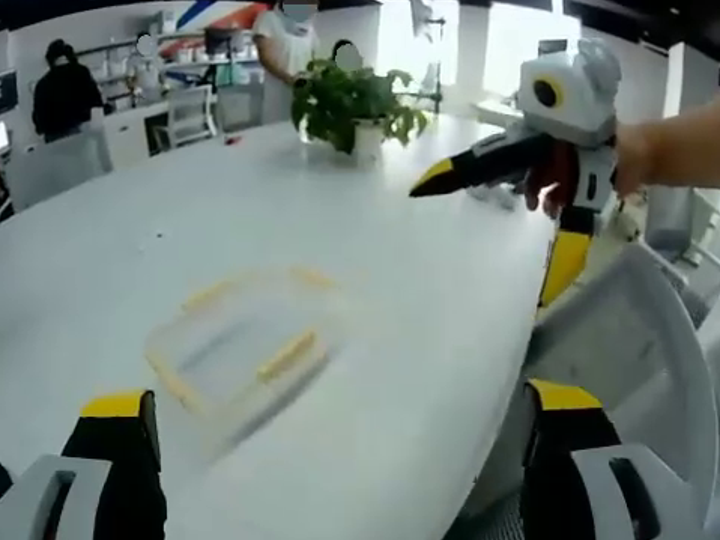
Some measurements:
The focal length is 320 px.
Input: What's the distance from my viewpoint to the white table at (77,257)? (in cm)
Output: Looks like 40.7 cm.
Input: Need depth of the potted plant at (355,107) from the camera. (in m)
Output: Estimated at 0.719 m.
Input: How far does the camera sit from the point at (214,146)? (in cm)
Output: Somewhere near 97.4 cm.
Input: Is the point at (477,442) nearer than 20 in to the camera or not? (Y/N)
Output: Y
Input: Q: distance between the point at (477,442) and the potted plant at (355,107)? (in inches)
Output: About 29.2 in apart.
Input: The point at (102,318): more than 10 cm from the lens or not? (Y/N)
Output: Y
